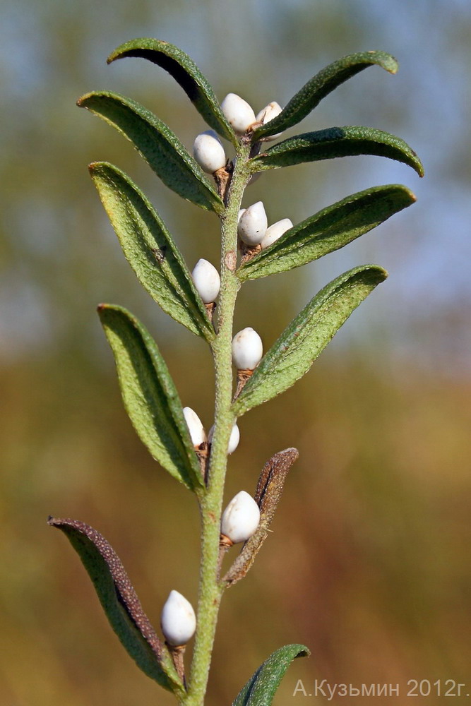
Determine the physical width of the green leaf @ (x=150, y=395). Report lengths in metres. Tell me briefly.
Approximately 0.003m.
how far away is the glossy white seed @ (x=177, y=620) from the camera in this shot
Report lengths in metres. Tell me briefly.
Roughly 0.064m.
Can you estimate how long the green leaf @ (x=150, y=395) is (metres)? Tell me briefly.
Somewhere around 0.013m.
